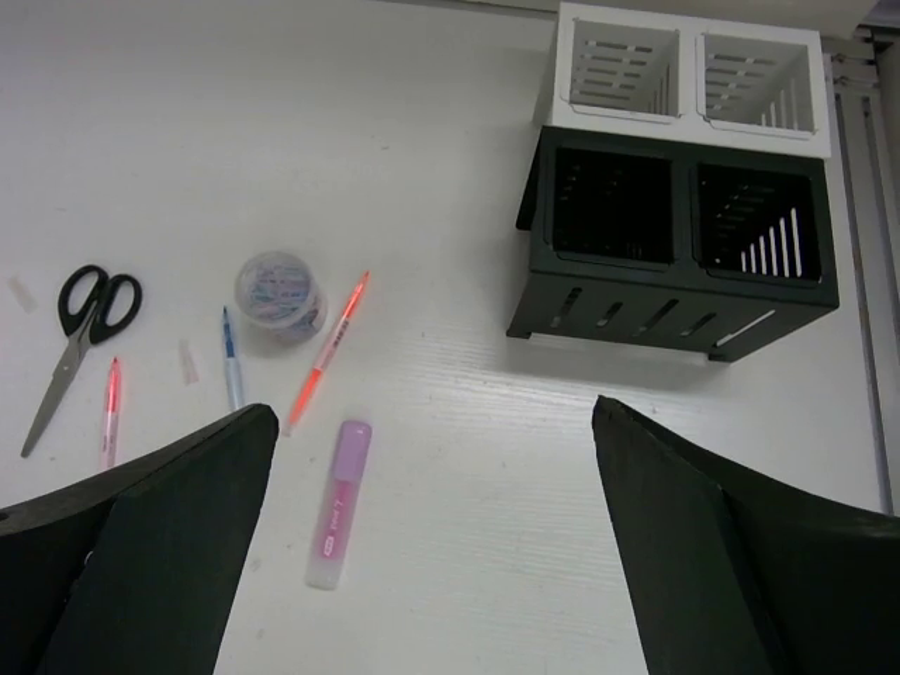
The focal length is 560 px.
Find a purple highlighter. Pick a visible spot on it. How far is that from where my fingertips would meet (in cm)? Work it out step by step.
Where the fingertips would meet: at (433, 413), depth ~ 14.9 cm
Purple highlighter: at (339, 504), depth ~ 40.2 cm
Forward = object depth - fingertip depth = 40.2 - 14.9 = 25.3 cm
Right of the fingertips ~ -7.7 cm
Down from the fingertips ~ 9.9 cm
Straight-line distance = sqrt(forward**2 + right**2 + down**2) = sqrt(25.3**2 + (-7.7)**2 + 9.9**2) = 28.2 cm
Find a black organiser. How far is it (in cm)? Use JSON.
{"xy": [674, 239], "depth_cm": 34.0}
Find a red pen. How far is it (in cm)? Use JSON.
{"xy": [111, 408], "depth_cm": 42.6}
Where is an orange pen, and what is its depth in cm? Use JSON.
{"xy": [326, 350], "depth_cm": 44.2}
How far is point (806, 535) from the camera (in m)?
0.061
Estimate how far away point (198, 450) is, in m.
0.107
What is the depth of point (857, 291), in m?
0.486
